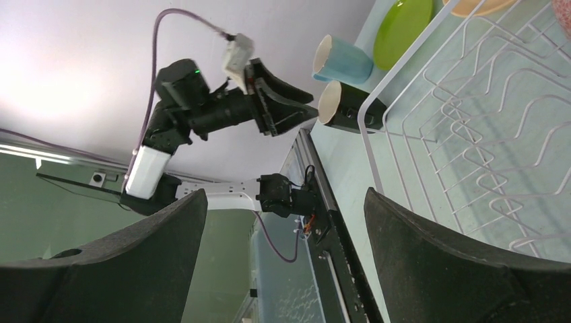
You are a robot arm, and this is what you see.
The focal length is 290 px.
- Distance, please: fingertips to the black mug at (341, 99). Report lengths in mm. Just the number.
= 375
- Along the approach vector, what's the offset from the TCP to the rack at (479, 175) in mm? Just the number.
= 123
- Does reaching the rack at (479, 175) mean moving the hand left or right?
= right
